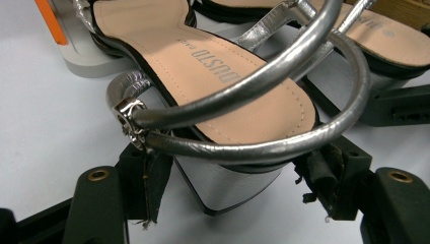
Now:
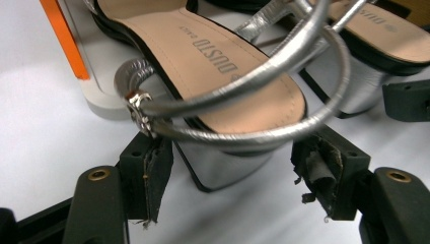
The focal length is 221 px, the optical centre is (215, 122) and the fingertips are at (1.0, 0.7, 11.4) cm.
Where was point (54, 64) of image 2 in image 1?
[37, 35]
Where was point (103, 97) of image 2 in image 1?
[79, 57]
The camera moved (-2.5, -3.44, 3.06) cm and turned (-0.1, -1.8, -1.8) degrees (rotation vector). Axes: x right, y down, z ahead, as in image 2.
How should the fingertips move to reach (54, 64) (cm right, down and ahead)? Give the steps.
Same point in image 1: (37, 35)
Lens distortion: small
Without the rotation = (37, 35) rotated by (0.1, 1.8, 1.8) degrees = (51, 31)
Disparity in y = 31 - 64 = -33 px
Pixels from centre = 31 - 122 = -91 px
Depth = (focal length × move down - pixels from centre × move ahead) / disparity = (221 × (-3.44) - (-91) × 3.06) / (-33) = (-760.24 - (-278.46)) / (-33) = -481.78 / (-33) = 14.6 cm
Right of the camera ≈ -10.8 cm
Down from the camera ≈ -3.9 cm
Offset = (right, down, depth) - fingertips = (-10.8, -3.9, 14.6) - (1.0, 0.7, 11.4) = (-11.8, -4.6, 3.2) cm
If I closed now, would that point be between the fingertips? no
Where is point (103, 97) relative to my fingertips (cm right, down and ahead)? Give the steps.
Same point in image 1: (79, 57)
Lens distortion: small
Without the rotation = (79, 57) rotated by (0.1, 1.8, 1.8) degrees = (90, 54)
Disparity in y = 54 - 97 = -43 px
Pixels from centre = 54 - 122 = -68 px
Depth = (focal length × move down - pixels from centre × move ahead) / disparity = (221 × (-3.44) - (-68) × 3.06) / (-43) = (-760.24 - (-208.08)) / (-43) = -552.16 / (-43) = 12.8 cm
Right of the camera = (x - centre x) × depth / focal length = (103 - 215) × 12.8 / 221 = -6.5 cm
Down from the camera = (y - centre y) × depth / focal length = (97 - 122) × 12.8 / 221 = -1.4 cm
Offset = (right, down, depth) - fingertips = (-6.5, -1.4, 12.8) - (1.0, 0.7, 11.4) = (-7.5, -2.1, 1.4) cm
If I closed now, would that point be between the fingertips? no
